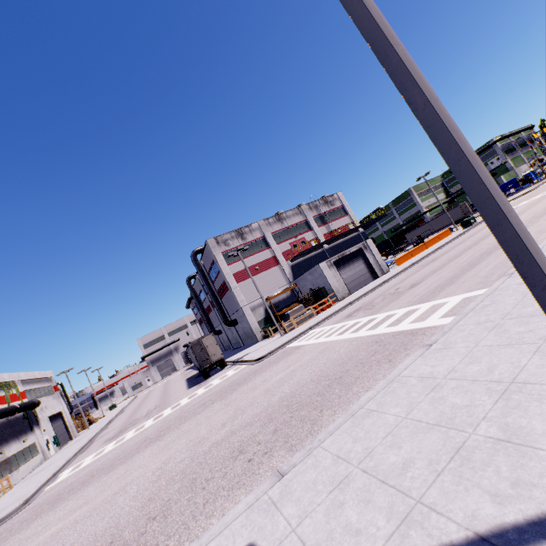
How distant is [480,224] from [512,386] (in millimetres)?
38690

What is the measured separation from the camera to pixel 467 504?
301 cm

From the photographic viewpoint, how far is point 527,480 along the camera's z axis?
9.58 feet

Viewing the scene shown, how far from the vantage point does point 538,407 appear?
3.73m

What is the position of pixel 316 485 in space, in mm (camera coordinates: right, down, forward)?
(714, 3516, 4527)

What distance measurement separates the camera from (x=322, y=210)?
1746 inches

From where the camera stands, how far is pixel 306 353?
51.2 feet

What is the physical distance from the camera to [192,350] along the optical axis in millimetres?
27922

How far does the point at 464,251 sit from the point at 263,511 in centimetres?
2337

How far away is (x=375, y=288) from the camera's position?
2698cm

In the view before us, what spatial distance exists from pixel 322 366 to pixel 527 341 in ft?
24.3

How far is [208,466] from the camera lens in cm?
803

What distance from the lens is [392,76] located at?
2789 mm

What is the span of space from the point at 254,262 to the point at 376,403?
32.2 metres

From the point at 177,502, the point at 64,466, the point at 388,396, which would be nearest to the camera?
the point at 388,396

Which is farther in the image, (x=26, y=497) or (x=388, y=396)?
(x=26, y=497)

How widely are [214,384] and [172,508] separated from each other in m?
16.0

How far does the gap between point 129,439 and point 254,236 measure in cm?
2705

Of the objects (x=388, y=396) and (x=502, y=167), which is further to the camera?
(x=502, y=167)

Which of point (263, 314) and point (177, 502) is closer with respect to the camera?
point (177, 502)

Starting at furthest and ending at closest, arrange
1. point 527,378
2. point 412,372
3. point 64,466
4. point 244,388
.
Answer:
point 64,466
point 244,388
point 412,372
point 527,378

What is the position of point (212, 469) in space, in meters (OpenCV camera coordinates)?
(-1.69, 5.53, 7.67)

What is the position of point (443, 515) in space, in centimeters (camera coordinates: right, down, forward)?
(188, 269, 302)
